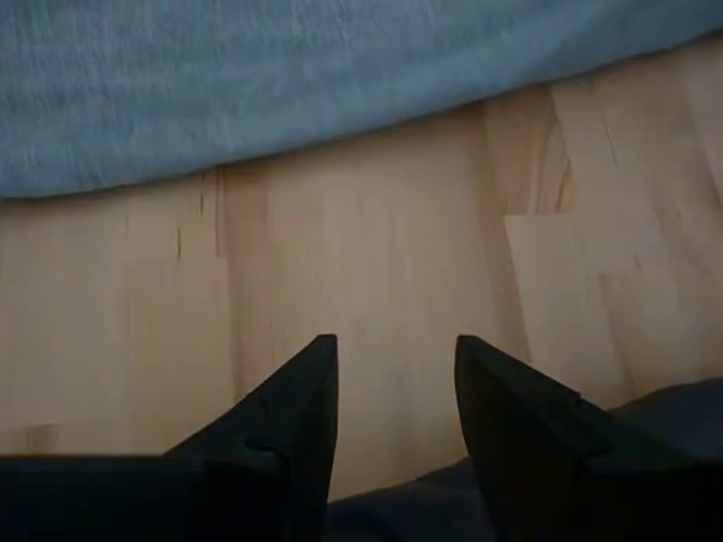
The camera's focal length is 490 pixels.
**Question:** How do the point at (x=214, y=190) and the point at (x=410, y=70) compare, which is closer to the camera?
**Answer:** The point at (x=214, y=190) is closer.

**Question:** So is the point at (x=345, y=45) further from the camera than 0.5 m, would you say? (yes/no)
**Answer:** no

**Question:** Compute the depth of the point at (x=268, y=175) in camera coordinates.
**Answer:** Approximately 0.233 m.

**Question:** Pick the nearer of the point at (x=494, y=312) and the point at (x=716, y=235).
**Answer:** The point at (x=494, y=312) is closest.

**Question:** how far away is the point at (x=622, y=104) from the camera in this shot
**Answer:** The camera is 0.287 m from the point at (x=622, y=104).

**Question:** Judging from the image, how far is the point at (x=716, y=235) from the point at (x=345, y=45)?
**Answer:** 0.231 m

**Question:** Straight-line distance, the point at (x=622, y=104) to the point at (x=268, y=175)?
**Answer:** Just about 0.212 m.

